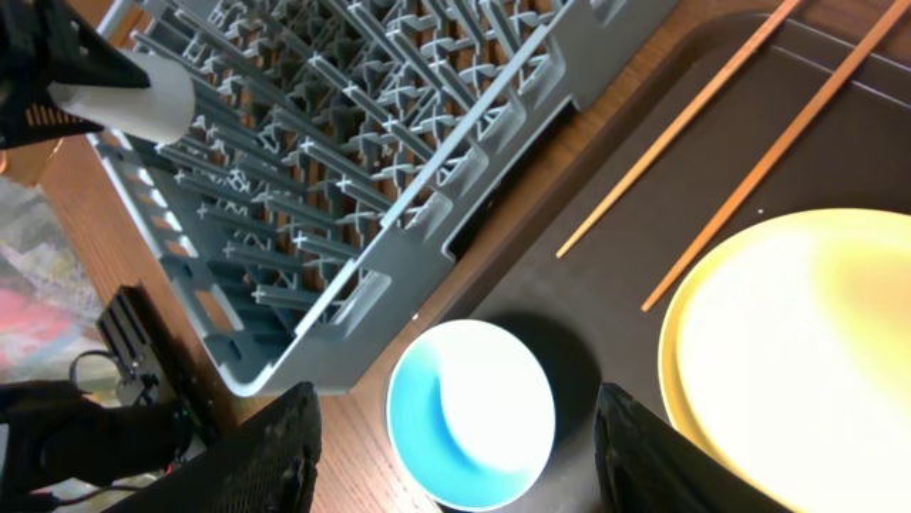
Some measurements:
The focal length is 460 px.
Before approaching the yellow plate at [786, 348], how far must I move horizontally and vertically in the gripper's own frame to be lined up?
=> 0.197 m right / 0.092 m down
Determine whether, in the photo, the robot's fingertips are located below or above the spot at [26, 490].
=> above
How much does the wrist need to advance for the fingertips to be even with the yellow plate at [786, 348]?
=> 0.153 m
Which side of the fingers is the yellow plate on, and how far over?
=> 0.197 m right
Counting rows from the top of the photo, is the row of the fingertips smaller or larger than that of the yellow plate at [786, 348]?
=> larger
